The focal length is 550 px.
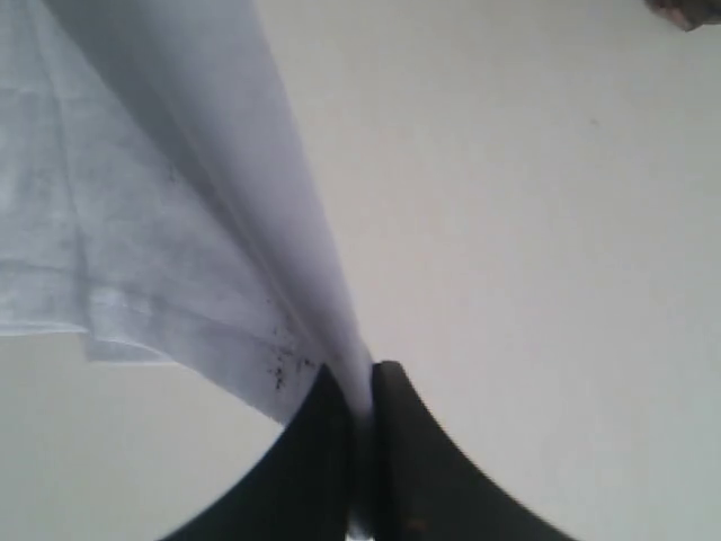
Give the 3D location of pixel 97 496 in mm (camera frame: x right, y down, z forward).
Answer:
(-118, 112, 253)

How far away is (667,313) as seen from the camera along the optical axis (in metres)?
0.340

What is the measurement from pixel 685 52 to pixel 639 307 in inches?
5.96

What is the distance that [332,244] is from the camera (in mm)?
277

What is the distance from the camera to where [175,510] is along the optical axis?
0.861 feet

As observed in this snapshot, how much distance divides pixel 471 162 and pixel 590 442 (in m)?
0.182

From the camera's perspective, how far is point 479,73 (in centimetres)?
29.1

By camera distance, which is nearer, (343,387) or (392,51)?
(343,387)

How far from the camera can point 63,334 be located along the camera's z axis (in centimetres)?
24.3

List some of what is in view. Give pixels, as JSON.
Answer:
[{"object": "white T-shirt", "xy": [147, 191]}]

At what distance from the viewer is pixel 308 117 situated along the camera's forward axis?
0.268 metres

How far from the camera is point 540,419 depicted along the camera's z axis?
320 mm

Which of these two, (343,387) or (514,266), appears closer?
(343,387)

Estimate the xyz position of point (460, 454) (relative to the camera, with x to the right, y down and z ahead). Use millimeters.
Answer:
(15, 30, 82)

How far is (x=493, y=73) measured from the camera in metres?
0.293

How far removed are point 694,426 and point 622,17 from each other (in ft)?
0.835

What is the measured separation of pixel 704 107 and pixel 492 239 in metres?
0.159

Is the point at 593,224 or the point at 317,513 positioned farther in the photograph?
the point at 593,224
